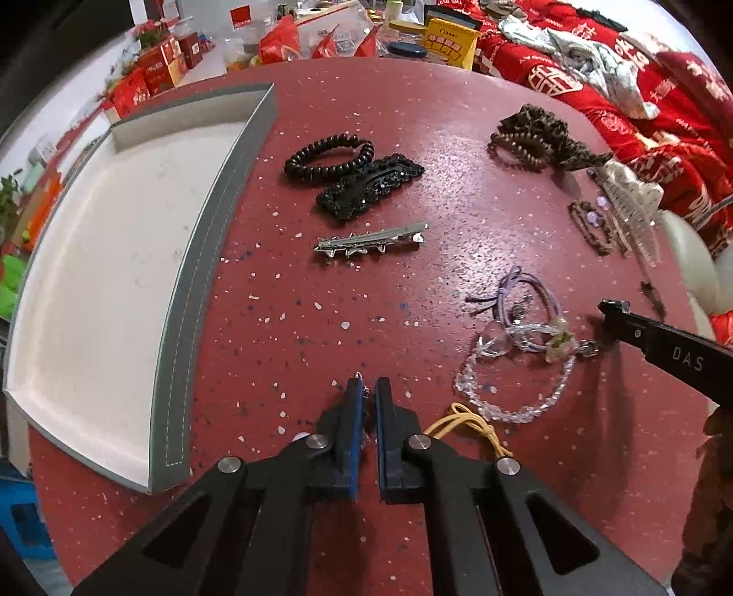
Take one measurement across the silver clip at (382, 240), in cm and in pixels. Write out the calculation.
True size ≈ 6.2 cm
Opposite edges: (314, 251), (422, 234)
Size in the image = √((422 − 314)² + (251 − 234)²) = 109 px
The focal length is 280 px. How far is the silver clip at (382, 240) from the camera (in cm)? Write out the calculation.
Distance from the camera = focal length × true size ÷ size in the image = 280 × 6.2 ÷ 109 = 15.9 cm
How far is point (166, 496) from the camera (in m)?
0.100
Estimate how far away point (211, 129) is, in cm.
18.9
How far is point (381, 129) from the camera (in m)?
0.202
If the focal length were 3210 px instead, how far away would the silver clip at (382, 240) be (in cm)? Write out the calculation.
Distance from the camera = focal length × true size ÷ size in the image = 3210 × 6.2 ÷ 109 = 182.6 cm
